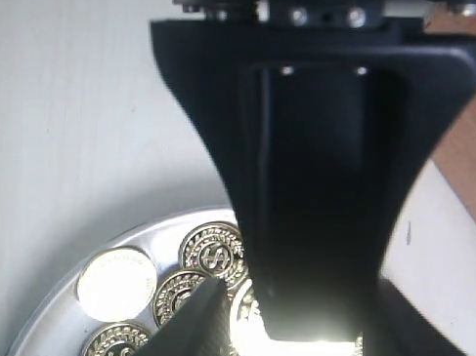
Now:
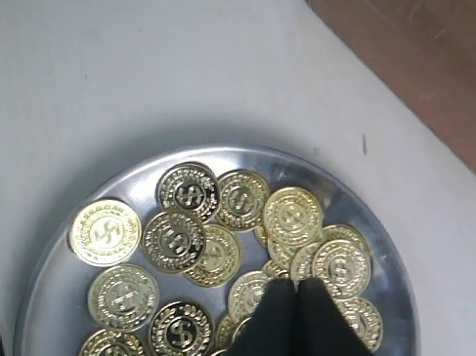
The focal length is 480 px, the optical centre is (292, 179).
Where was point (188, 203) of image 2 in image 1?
[212, 266]
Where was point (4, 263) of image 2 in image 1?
[0, 298]
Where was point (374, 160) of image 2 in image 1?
[417, 253]
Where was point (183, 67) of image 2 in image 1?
hidden
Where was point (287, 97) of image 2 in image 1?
hidden
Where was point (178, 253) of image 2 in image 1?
hidden
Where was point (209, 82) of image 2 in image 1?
hidden
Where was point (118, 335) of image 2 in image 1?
out of view
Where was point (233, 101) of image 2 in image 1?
hidden
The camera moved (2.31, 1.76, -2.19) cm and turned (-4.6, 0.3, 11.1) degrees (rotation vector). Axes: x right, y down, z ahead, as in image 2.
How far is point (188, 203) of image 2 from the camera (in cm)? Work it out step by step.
Same point in image 1: (212, 266)
Lens distortion: small
Without the rotation = (212, 266) rotated by (4.6, -0.3, -11.1) degrees = (225, 241)
Shift in y = 241 - 203 = 38 px
Pixels from centre = 241 - 179 = 62 px
Depth = (focal length * move down - pixels from centre * move ahead) / shift = (480 * 1.76 - 62 * (-2.19)) / 38 = (844.8 - (-135.78)) / 38 = 980.58 / 38 = 25.8 cm
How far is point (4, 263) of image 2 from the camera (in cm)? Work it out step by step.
Same point in image 1: (0, 298)
Lens distortion: small
Without the rotation = (0, 298) rotated by (4.6, -0.3, -11.1) degrees = (27, 311)
Shift in y = 311 - 263 = 48 px
Pixels from centre = 311 - 179 = 132 px
Depth = (focal length * move down - pixels from centre * move ahead) / shift = (480 * 1.76 - 132 * (-2.19)) / 48 = (844.8 - (-289.08)) / 48 = 1133.88 / 48 = 23.6 cm
